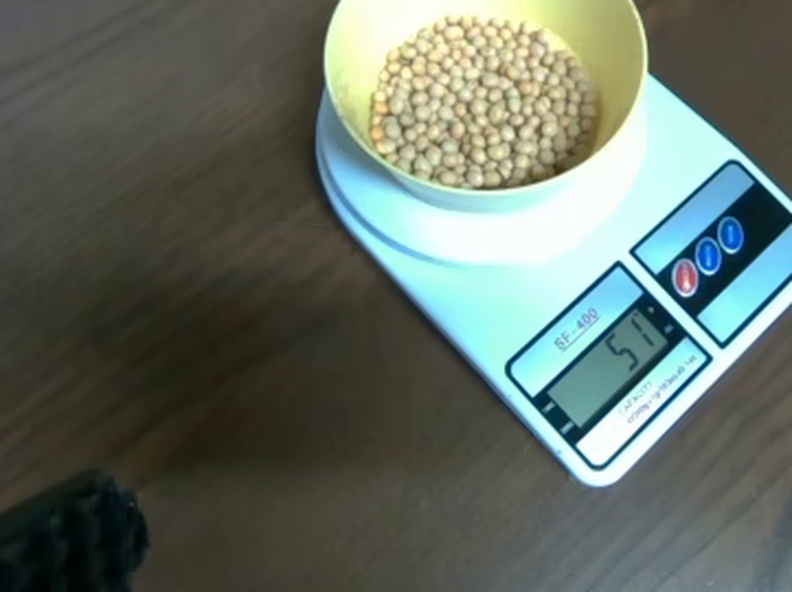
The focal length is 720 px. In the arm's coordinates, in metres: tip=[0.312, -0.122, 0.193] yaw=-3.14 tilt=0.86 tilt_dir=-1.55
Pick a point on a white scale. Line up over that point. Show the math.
White scale: at (600, 294)
Spot straight below the gripper: (482, 552)
Offset right in the image ≈ 0.047 m
Offset up in the image ≈ 0.099 m
Image right, in the arm's axes = (cos(yaw), sin(yaw)) = (cos(-3.14), sin(-3.14)) = (-1.000, -0.002)
Image up, in the arm's axes = (-sin(yaw), cos(yaw)) = (0.002, -1.000)
Move = offset right · image right + offset up · image up = 0.047 · (-1.000, -0.002) + 0.099 · (0.002, -1.000) = (-0.047, -0.099) m
New position = tip + move = (0.312, -0.122) + (-0.047, -0.099) = (0.265, -0.221) m
Distance to move = √((-0.047)² + (-0.099)²) = 0.110 m
Lined up before the move (within 0.02 m)? 0.110 ≥ 0.02, so no
